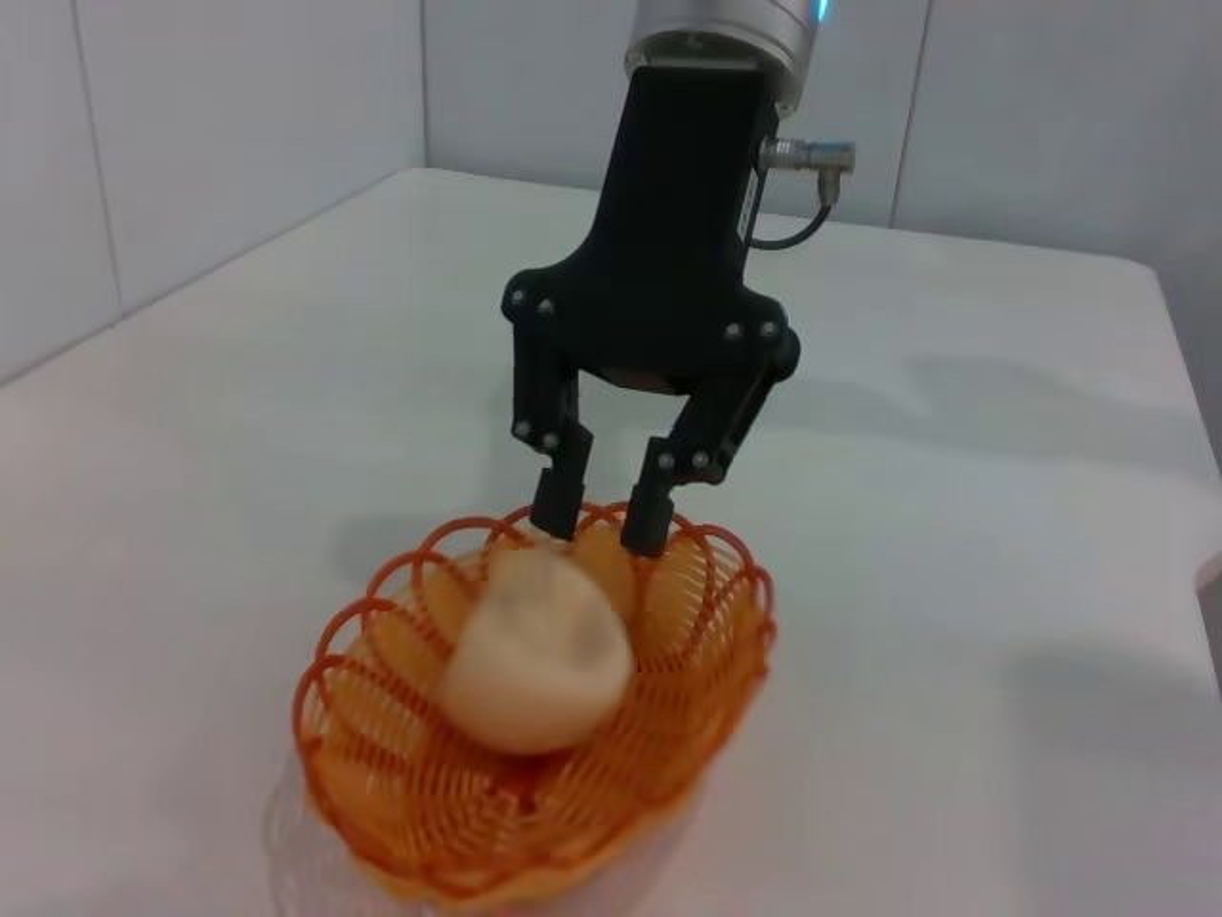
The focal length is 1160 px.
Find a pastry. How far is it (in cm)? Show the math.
Position in the image: (537, 652)
Edge pixels: (505, 752), (581, 570)
Apparent size = sqrt((581 - 505)^2 + (752 - 570)^2) = 197 px
True size ≈ 6.1 cm
Depth = focal length * true size / apparent size = 1160 * 6.1 / 197 = 35.9 cm
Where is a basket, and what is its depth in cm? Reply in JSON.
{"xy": [736, 640], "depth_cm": 38.7}
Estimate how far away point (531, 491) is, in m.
0.527
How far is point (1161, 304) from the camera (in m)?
0.774
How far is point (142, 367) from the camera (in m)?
0.620
